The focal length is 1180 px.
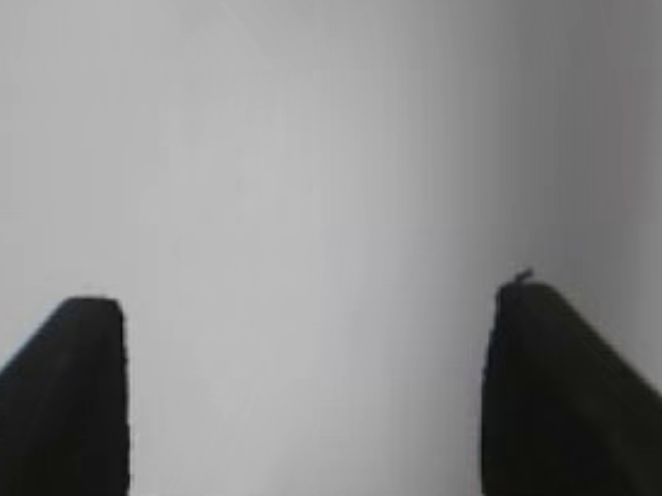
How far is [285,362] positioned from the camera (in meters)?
0.341

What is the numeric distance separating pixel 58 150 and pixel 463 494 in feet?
0.505

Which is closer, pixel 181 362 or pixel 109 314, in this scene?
pixel 109 314

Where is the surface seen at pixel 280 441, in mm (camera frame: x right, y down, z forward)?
(-15, 56, 351)

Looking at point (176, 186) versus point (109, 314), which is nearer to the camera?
point (109, 314)

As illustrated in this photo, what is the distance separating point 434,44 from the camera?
0.304 m

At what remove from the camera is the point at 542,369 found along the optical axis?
101 mm

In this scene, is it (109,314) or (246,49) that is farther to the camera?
(246,49)

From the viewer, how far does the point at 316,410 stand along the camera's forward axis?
1.137ft

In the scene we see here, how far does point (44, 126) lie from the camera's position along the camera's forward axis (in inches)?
12.41

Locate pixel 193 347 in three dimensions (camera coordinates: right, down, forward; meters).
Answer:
(-0.039, 0.028, 0.340)

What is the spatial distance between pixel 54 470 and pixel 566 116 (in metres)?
0.238

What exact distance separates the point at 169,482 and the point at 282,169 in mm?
104

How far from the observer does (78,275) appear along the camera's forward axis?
33.2 cm

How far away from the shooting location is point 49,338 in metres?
0.106

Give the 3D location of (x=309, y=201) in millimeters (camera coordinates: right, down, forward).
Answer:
(-6, -13, 321)

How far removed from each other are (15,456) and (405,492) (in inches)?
10.95

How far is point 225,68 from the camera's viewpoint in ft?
1.009

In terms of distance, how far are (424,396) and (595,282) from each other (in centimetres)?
5.8

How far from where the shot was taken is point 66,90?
1.021ft

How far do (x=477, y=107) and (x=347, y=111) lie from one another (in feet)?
0.113
